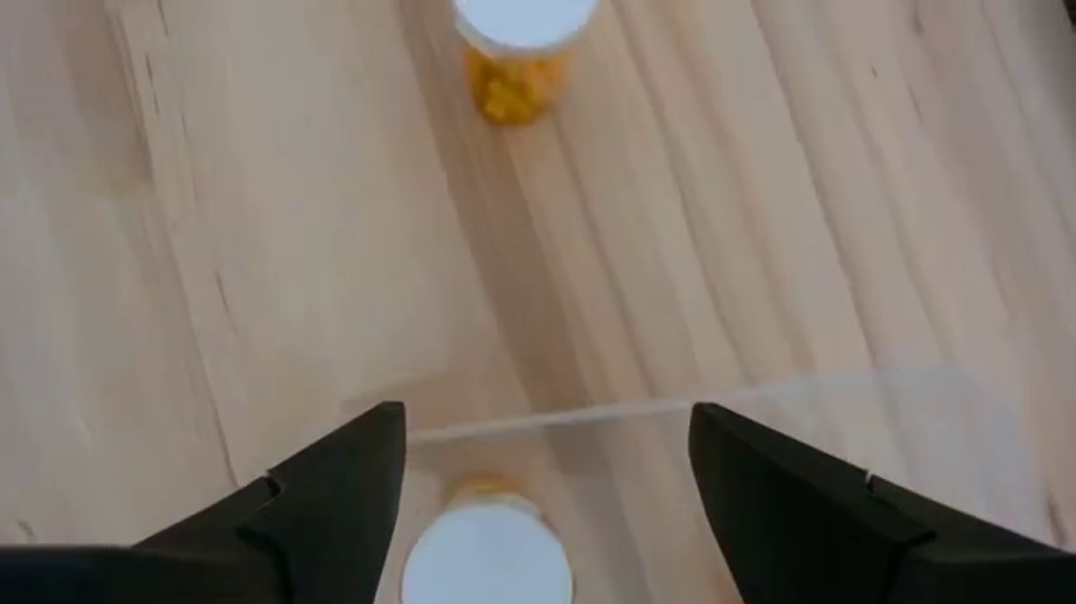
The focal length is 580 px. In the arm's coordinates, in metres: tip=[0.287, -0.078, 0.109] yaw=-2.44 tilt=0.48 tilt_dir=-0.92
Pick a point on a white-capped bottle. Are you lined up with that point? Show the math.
White-capped bottle: pixel (488, 576)
Spot straight below the gripper: (521, 407)
Gap right in the picture ≈ -0.013 m
Gap up in the picture ≈ -0.043 m
Picture right, in the arm's axes = (cos(yaw), sin(yaw)) = (cos(-2.44), sin(-2.44)) = (-0.764, -0.645)
Picture up, in the arm's axes = (-sin(yaw), cos(yaw)) = (0.645, -0.764)
Move = gap right · picture right + gap up · picture up = -0.013 · (-0.764, -0.645) + (-0.043) · (0.645, -0.764) = (-0.018, 0.041) m
Goal = tip + move = (0.287, -0.078) + (-0.018, 0.041) = (0.269, -0.037) m
Length of the move = √((-0.018)² + 0.041²) = 0.045 m
Lined up (within 0.02 m)? 0.045 ≥ 0.02, so no
